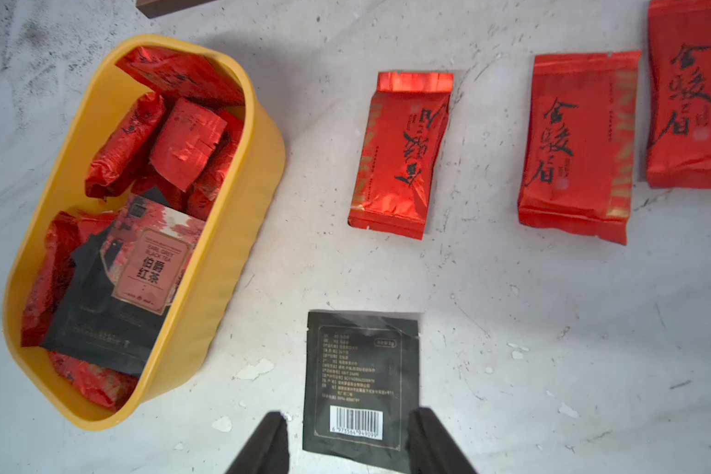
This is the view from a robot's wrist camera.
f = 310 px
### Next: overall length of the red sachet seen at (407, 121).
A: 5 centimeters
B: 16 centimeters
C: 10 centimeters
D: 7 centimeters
C

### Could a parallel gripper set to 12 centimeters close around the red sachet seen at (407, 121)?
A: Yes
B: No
A

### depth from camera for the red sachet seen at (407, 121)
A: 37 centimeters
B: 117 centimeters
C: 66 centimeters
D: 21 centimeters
D

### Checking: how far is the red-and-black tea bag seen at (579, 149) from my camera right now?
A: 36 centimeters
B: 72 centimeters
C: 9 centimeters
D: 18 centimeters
D

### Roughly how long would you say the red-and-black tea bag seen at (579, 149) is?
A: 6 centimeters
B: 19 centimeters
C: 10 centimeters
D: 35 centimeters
C

